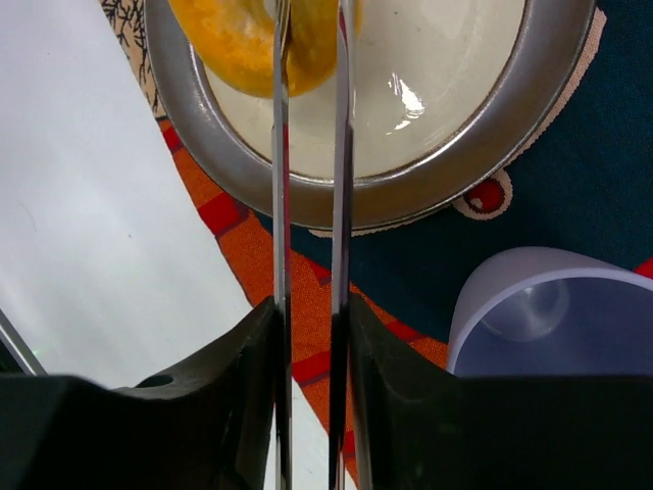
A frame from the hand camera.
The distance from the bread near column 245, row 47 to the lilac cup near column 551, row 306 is 7.7 in.
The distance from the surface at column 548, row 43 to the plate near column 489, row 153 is 2.0 in.
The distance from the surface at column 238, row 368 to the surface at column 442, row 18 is 7.5 in.
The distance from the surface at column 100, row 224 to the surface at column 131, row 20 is 5.6 in.
